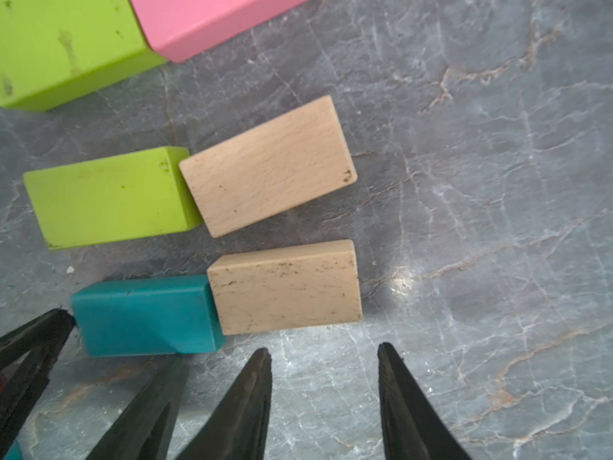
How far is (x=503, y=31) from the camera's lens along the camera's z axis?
8.5cm

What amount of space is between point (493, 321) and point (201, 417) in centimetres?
15.5

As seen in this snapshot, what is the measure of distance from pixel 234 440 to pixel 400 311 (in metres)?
0.081

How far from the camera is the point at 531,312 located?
0.109 meters

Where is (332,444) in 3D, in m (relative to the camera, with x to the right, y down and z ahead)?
(0.014, 0.107, 0.141)

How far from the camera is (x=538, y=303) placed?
0.353ft

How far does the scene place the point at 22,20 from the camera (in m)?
0.091

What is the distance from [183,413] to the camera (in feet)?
0.483

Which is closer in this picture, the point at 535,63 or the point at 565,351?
the point at 535,63

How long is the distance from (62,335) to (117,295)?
1.68 inches

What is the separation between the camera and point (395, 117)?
96 mm

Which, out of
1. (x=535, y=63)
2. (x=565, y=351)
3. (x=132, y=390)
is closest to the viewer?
(x=535, y=63)

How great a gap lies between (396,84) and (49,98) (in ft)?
0.429

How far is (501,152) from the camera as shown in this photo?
0.094m

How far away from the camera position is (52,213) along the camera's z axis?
0.355ft

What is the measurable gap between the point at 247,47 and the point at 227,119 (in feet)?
0.084

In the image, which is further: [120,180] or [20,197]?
[20,197]

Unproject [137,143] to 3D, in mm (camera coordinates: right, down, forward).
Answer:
(-70, -34, 111)

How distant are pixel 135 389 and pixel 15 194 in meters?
0.105

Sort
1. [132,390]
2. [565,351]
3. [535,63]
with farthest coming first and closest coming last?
[132,390] > [565,351] > [535,63]

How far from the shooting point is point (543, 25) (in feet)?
0.271

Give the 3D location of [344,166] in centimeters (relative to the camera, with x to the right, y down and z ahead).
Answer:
(1.4, -2.1, 8.9)
